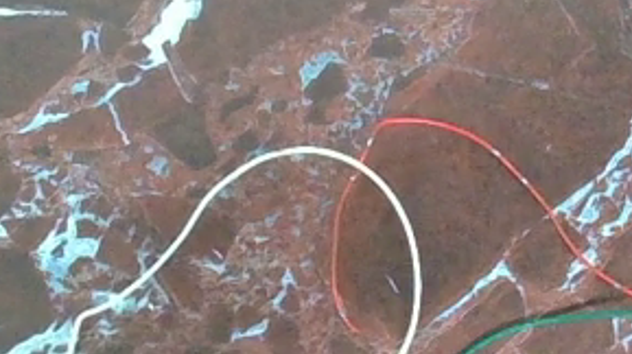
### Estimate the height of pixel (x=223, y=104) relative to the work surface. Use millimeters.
Relative to the work surface, the height of pixel (x=223, y=104) is 0 mm.

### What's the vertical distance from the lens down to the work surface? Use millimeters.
The lens's height over the work surface is 303 mm.

